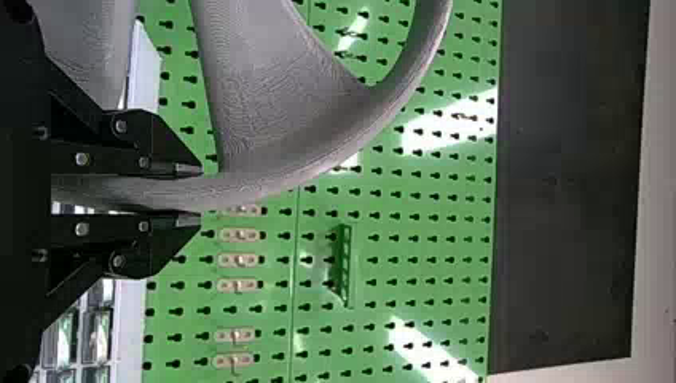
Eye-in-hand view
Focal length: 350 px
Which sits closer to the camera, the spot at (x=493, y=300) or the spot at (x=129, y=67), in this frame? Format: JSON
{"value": "spot at (x=129, y=67)"}

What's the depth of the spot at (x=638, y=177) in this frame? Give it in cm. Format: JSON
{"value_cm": 107.1}

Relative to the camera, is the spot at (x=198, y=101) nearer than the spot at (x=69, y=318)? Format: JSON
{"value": false}

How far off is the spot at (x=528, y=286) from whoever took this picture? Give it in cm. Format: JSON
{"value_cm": 94.3}

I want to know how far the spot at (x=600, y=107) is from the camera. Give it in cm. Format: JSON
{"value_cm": 103.0}

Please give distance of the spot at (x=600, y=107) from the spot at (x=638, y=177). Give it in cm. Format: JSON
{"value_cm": 26.3}

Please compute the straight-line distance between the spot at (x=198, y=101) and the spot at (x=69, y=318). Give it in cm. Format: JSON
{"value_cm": 41.3}

